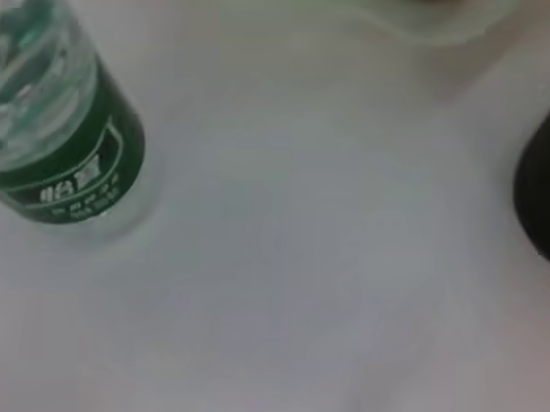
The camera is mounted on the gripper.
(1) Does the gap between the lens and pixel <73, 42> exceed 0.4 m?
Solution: No.
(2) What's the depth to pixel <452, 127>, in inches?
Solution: 10.8 in.
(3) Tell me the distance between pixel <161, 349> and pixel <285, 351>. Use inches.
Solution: 1.9 in.
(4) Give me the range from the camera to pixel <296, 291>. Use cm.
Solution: 26.0 cm.
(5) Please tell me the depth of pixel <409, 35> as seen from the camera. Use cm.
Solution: 28.9 cm.
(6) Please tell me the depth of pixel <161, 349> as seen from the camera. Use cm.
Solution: 25.7 cm.
